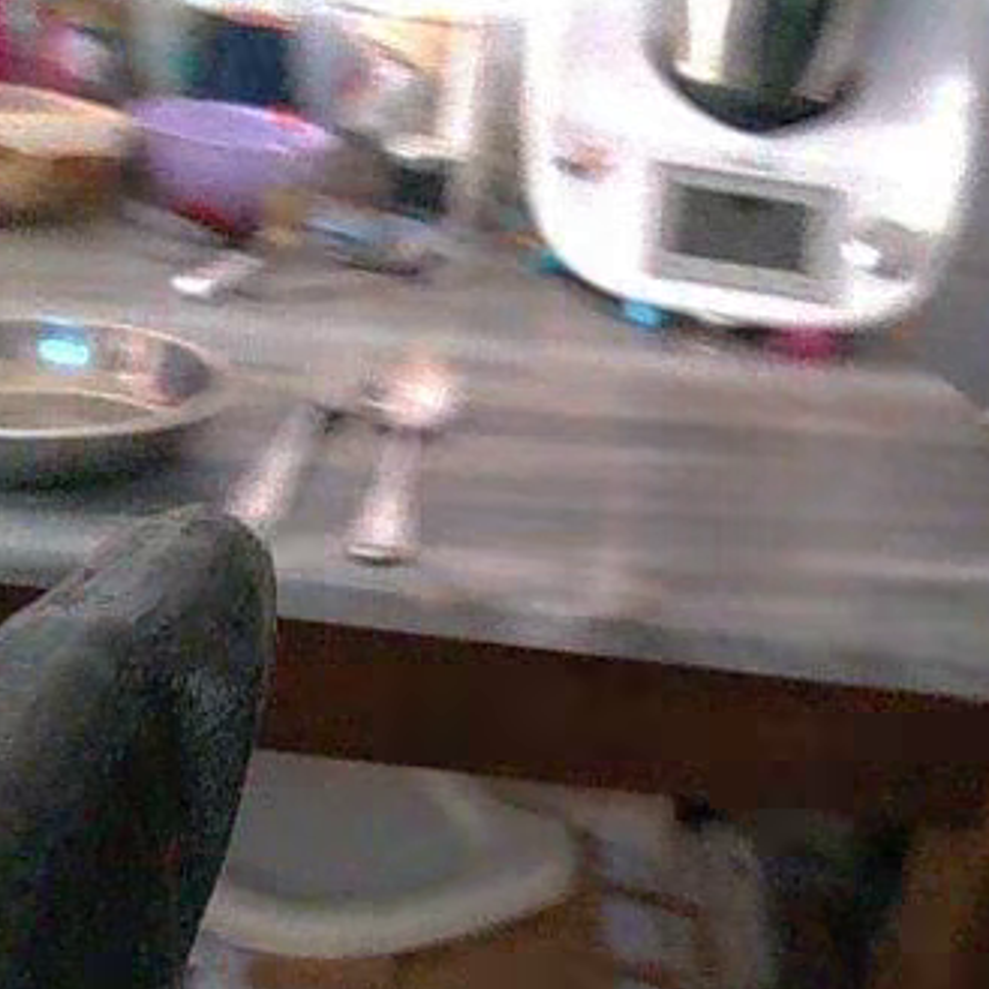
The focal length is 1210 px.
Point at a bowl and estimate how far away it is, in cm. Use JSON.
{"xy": [220, 157], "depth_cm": 79.9}
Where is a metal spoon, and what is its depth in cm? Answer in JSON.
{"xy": [416, 401], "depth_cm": 53.2}
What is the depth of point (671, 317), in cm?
76.2
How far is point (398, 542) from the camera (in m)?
0.41
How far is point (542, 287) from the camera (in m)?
0.81
